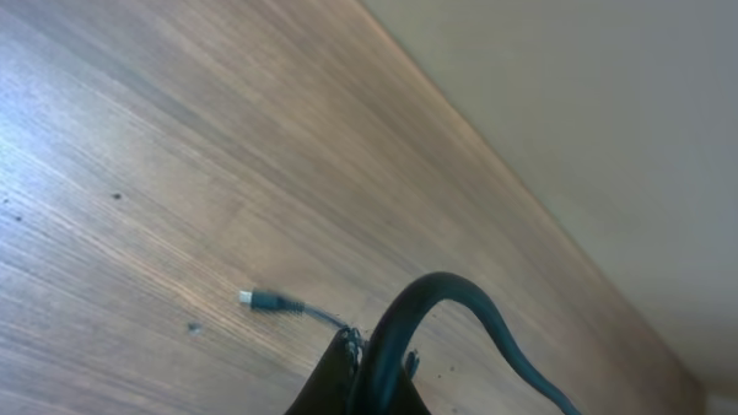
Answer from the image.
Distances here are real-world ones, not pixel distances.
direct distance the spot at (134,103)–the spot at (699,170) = 587mm.
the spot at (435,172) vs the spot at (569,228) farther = The spot at (569,228).
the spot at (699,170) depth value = 454mm.
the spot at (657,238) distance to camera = 578mm.
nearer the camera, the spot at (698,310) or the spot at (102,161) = The spot at (102,161).
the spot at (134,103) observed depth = 325mm.
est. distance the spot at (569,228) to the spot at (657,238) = 120mm.
